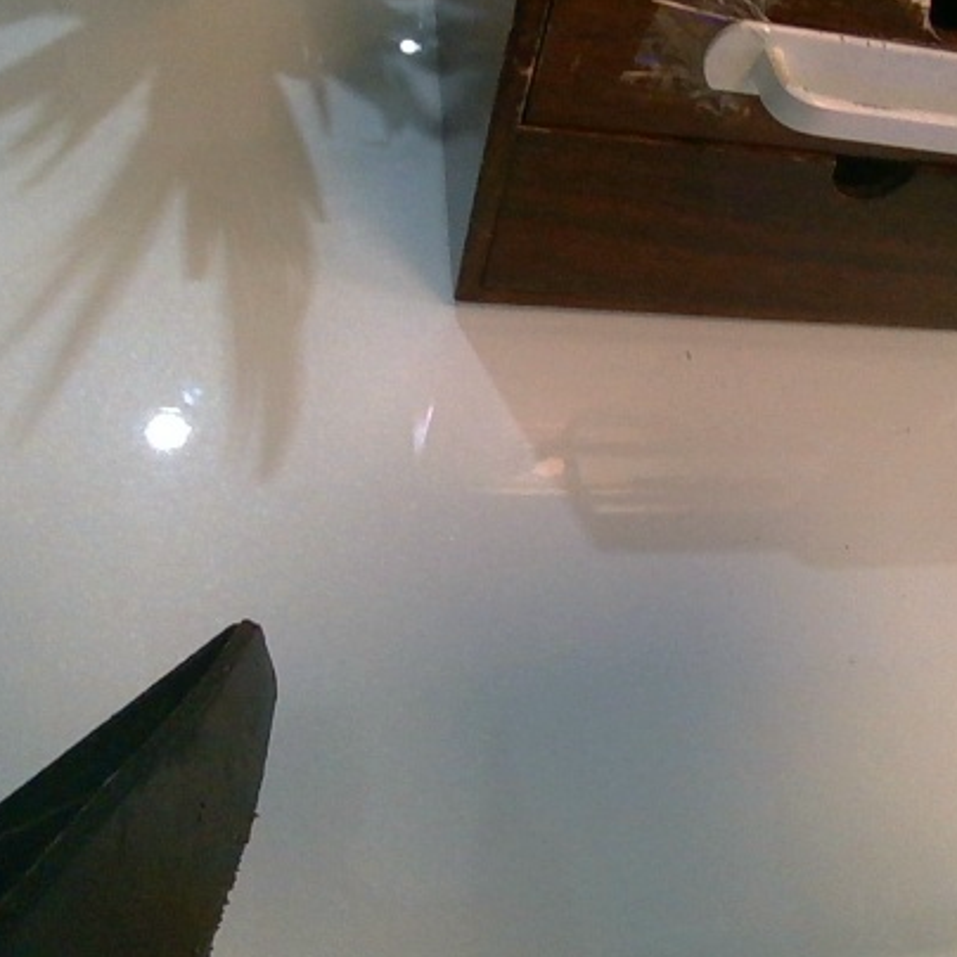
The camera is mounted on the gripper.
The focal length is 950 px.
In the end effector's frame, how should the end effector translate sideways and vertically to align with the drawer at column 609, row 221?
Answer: Right by 1.7 centimeters, down by 4.9 centimeters.
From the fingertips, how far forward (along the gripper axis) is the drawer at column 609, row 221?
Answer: Roughly 33.7 centimeters.
